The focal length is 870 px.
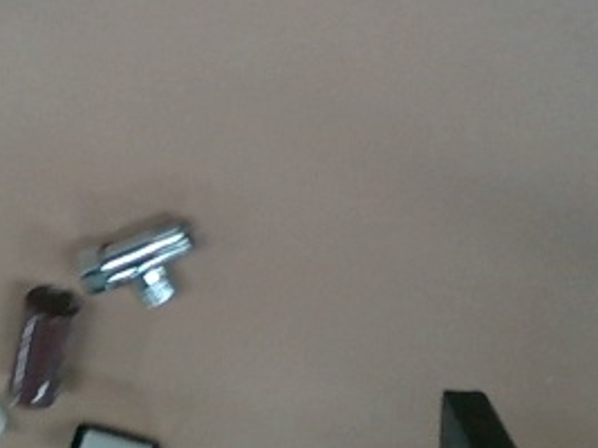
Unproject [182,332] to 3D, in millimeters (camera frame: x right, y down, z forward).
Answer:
(-65, 59, 486)

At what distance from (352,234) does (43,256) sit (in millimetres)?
166

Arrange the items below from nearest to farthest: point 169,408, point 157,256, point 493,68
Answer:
point 493,68 < point 157,256 < point 169,408

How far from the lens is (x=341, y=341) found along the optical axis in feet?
1.60

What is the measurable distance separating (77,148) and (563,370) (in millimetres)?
287

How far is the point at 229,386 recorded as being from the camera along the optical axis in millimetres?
501

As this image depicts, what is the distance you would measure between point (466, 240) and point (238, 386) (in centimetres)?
15.2

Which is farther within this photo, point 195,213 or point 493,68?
point 195,213

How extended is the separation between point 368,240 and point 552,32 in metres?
0.14

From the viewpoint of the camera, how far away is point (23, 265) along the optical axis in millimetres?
468

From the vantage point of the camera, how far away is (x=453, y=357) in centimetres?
49.2

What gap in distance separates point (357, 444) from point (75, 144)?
235 millimetres

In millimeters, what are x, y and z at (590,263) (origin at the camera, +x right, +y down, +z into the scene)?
(150, 19, 466)

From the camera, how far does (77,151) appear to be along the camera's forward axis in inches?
17.28

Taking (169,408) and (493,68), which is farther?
(169,408)

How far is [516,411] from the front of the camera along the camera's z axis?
1.663ft

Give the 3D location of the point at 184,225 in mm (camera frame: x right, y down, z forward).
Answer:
(-60, 0, 457)

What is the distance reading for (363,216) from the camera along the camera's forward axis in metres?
0.46

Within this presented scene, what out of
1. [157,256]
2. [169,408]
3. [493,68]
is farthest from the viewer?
[169,408]

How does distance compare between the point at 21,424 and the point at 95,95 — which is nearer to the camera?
the point at 95,95

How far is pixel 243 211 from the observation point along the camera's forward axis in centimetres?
45.4

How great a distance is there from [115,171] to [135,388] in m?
0.13

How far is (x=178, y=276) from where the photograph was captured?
0.47 meters
